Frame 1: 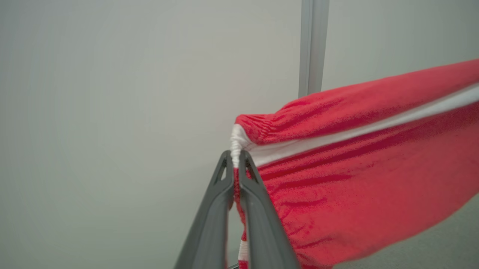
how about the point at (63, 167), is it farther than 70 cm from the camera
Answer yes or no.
no
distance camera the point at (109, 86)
about 29.0 cm
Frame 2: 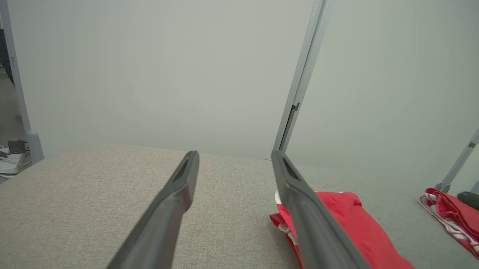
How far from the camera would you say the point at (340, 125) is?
about 81.6 cm
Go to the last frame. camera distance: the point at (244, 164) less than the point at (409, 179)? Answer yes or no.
yes
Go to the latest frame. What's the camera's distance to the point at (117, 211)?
about 25.9 cm
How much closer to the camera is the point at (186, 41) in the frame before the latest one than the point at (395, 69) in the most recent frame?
42.4 cm
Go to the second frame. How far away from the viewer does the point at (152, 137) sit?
about 72.1 cm
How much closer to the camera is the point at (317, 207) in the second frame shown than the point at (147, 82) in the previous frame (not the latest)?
24.2 cm
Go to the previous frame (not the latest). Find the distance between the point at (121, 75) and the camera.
about 29.2 cm
